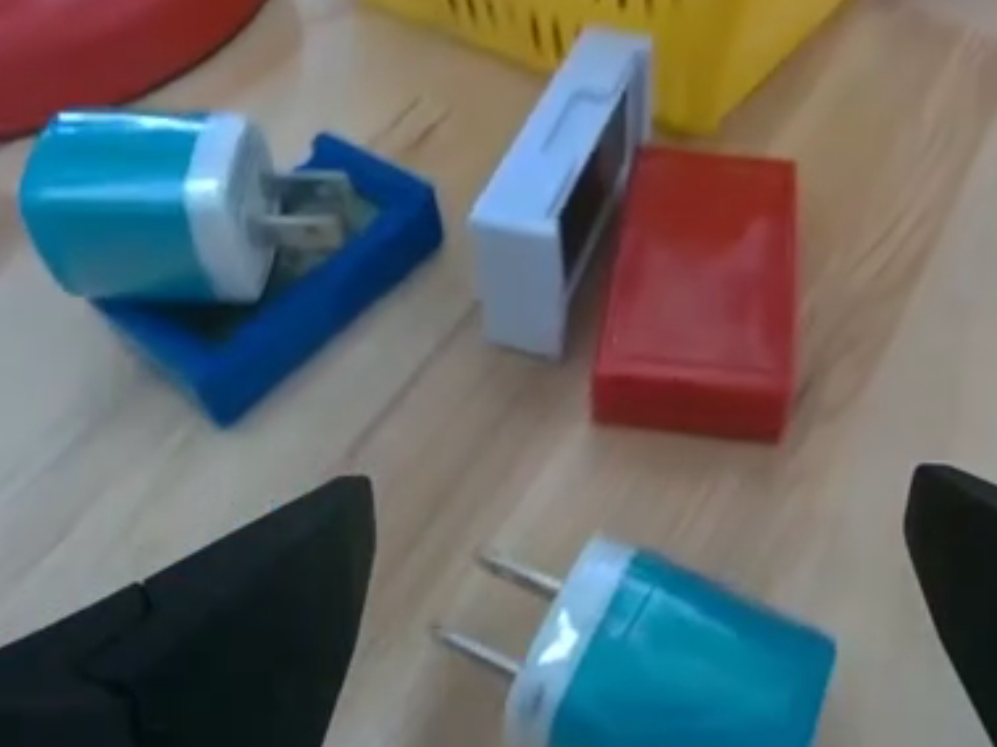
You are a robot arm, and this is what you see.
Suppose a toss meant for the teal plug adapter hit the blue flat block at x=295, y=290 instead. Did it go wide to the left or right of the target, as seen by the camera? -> Left.
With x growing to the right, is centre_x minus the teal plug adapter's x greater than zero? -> No.
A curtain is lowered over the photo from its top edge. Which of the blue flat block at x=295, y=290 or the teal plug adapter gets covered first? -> The blue flat block.
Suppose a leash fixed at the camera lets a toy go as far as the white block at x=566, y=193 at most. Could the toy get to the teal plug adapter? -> Yes.
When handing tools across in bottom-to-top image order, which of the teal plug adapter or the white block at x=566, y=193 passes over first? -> The teal plug adapter.
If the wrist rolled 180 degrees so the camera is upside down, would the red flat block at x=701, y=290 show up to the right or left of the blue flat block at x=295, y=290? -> Left.
